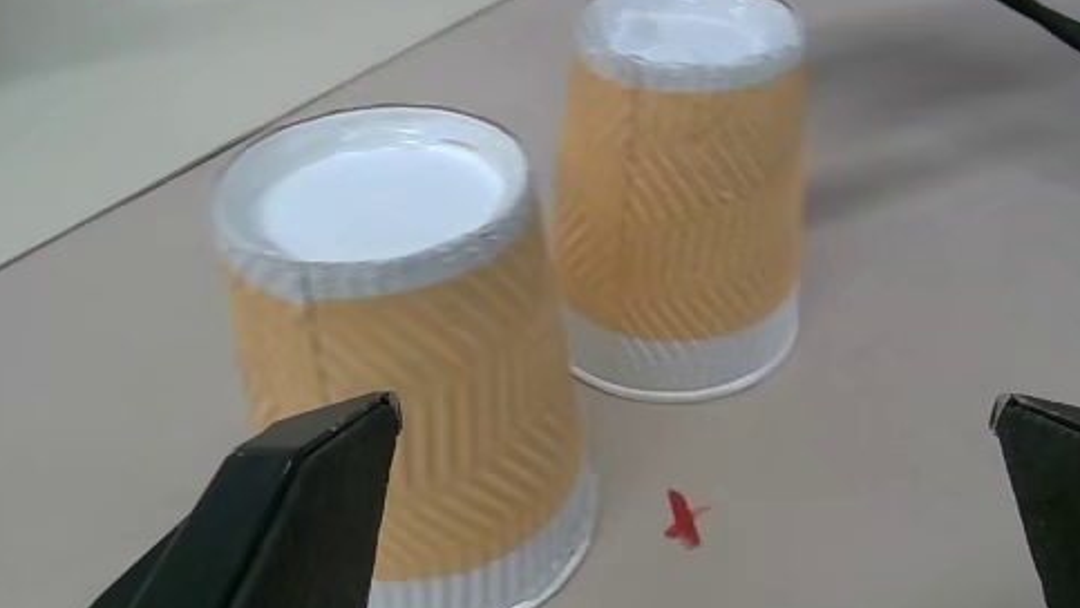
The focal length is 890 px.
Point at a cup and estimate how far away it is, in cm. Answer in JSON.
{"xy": [381, 242], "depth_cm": 14.5}
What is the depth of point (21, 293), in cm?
27.1
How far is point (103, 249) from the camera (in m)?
0.290
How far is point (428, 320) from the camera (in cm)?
15.2
